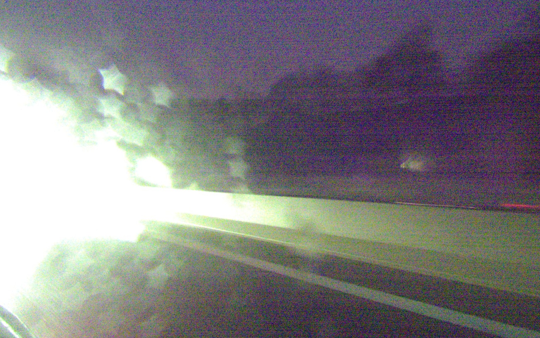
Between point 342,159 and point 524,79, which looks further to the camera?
point 342,159

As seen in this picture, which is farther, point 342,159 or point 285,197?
point 342,159

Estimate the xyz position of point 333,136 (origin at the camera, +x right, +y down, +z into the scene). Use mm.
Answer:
(8878, -4394, 44078)

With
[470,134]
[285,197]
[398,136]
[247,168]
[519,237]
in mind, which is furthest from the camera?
[247,168]

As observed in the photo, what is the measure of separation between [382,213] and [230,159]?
4322 cm

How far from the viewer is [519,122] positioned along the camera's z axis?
26996 mm

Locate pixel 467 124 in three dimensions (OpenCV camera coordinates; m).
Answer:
(17.97, -3.97, 29.16)

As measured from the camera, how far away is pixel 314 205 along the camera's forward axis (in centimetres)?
573

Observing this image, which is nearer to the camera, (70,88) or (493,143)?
(70,88)

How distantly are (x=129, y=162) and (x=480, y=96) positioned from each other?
61913 mm

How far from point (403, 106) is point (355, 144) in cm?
1148

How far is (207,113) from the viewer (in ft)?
186

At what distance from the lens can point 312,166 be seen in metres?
36.6

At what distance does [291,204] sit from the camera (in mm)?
6073

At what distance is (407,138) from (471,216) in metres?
31.2

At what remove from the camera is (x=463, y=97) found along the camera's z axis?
1428 inches

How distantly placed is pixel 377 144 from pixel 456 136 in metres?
7.17

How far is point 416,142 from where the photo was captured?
32.5 metres

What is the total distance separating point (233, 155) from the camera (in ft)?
161

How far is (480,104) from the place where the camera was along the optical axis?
116ft

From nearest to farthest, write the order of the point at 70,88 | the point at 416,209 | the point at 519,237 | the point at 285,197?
the point at 70,88 < the point at 519,237 < the point at 416,209 < the point at 285,197

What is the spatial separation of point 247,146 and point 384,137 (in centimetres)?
2628

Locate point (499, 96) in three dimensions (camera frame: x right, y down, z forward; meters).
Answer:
(24.41, -7.51, 34.17)
